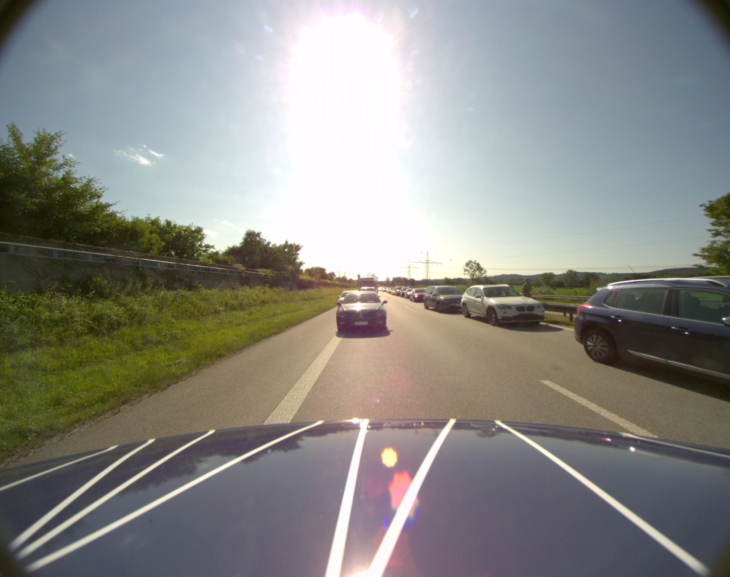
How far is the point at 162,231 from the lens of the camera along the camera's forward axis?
1314 cm

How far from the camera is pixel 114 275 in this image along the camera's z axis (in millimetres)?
8740

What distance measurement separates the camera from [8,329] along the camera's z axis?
5420mm

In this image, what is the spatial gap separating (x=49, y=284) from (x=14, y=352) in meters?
2.73

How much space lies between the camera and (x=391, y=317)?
1436 cm

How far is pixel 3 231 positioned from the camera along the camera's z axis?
699 centimetres

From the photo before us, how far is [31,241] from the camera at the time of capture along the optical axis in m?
7.39

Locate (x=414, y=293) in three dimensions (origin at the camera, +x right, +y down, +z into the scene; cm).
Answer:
(521, 23, 2754)

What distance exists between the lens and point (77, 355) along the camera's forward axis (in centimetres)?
585

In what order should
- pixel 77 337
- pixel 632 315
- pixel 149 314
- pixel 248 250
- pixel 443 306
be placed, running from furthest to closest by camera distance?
pixel 248 250 → pixel 443 306 → pixel 149 314 → pixel 77 337 → pixel 632 315

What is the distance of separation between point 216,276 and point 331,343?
10230 mm

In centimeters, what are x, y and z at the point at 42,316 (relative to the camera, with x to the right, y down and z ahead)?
(-767, 59, 608)

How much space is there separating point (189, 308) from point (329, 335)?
6.13m

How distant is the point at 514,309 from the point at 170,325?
1197cm

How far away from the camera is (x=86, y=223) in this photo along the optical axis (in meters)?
8.42

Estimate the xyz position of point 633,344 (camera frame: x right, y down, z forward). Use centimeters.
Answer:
(430, 85, 412)

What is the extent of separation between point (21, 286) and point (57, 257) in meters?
1.09

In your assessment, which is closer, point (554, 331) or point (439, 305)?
point (554, 331)

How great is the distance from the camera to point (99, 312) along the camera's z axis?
23.8 ft

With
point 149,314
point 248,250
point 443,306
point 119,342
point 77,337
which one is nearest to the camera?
point 77,337

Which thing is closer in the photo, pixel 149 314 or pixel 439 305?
pixel 149 314

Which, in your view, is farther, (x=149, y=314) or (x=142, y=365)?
(x=149, y=314)

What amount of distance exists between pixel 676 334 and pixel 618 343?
0.81 meters
